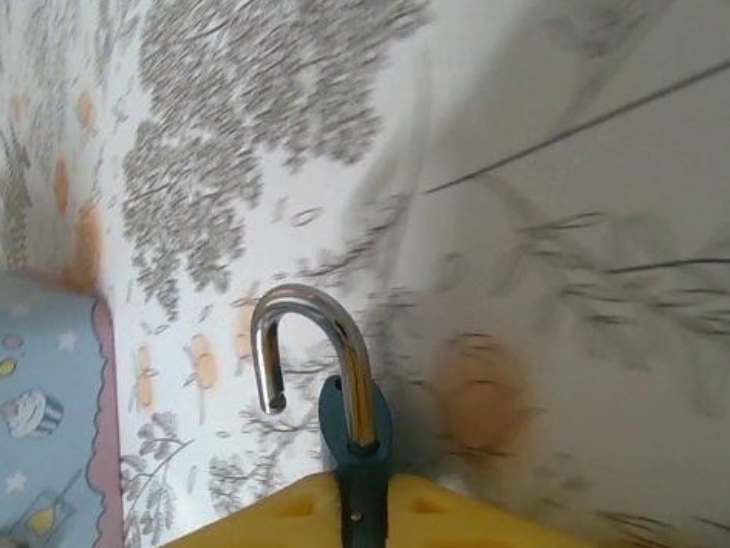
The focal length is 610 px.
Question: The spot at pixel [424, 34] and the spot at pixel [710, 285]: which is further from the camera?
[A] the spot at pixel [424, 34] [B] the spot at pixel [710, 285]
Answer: A

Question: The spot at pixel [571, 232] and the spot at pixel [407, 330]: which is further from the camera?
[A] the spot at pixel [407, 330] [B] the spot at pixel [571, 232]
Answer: A

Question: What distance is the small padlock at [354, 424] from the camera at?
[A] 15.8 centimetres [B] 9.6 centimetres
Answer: B

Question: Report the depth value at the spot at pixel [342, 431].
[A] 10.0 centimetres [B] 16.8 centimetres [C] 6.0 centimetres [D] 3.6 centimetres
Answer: A

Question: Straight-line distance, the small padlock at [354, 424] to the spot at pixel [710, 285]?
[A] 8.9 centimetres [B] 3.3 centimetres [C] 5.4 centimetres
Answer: C

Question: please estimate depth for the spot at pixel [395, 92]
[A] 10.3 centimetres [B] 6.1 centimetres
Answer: A

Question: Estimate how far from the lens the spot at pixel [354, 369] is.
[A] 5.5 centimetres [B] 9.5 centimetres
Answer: B

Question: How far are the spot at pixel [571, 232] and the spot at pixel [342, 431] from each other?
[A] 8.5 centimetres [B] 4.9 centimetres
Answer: B

